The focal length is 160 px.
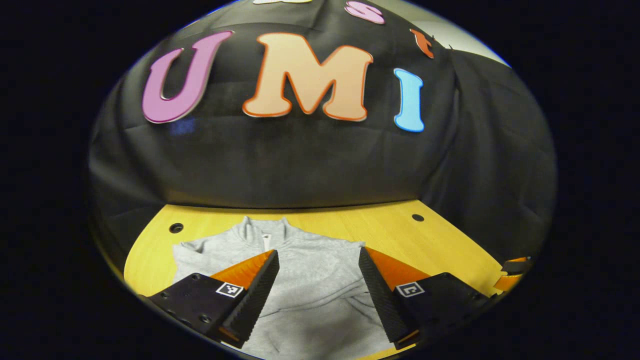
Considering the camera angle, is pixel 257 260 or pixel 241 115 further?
pixel 241 115

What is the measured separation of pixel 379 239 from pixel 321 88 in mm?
497

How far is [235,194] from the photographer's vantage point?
0.419 metres

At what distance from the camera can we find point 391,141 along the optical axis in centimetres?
46.6

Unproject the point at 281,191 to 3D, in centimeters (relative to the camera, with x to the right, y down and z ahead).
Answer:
(-11.8, 3.0, 47.1)

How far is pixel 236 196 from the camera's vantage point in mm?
424

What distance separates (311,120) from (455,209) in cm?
77.8

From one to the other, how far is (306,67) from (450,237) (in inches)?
30.40

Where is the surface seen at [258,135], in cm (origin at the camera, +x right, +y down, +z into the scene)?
(-15.9, -13.7, 37.6)

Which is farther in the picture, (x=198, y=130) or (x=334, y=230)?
(x=334, y=230)

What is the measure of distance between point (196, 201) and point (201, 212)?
0.146 ft

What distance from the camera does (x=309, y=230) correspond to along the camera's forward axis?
0.427m

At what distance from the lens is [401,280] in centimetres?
7.4

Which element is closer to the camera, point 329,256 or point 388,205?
point 329,256

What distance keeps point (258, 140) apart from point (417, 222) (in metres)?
0.609

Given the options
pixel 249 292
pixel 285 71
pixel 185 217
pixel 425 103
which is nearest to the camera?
pixel 249 292

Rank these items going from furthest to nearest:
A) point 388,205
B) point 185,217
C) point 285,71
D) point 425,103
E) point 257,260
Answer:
point 388,205
point 425,103
point 185,217
point 285,71
point 257,260

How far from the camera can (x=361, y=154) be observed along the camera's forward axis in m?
0.468

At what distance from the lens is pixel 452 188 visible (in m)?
0.554

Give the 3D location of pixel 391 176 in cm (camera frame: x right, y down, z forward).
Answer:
(25.0, -2.5, 52.6)

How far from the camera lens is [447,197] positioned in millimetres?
574

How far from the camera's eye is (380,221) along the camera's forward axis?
495 millimetres

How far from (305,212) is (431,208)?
59.8 centimetres
